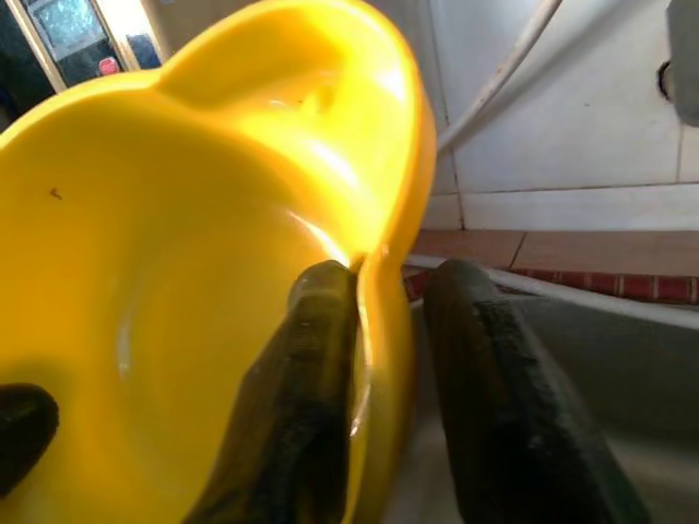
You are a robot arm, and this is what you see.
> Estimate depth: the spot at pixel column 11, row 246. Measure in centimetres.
12 centimetres or so.
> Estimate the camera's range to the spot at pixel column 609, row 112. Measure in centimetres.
About 31 centimetres.
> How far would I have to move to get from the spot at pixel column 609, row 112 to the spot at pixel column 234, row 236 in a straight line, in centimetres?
Approximately 31 centimetres.
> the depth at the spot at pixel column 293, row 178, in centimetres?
Maybe 12 centimetres.
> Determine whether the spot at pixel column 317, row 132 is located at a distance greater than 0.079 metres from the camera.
Yes.
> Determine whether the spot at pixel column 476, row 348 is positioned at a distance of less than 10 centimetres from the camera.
Yes.
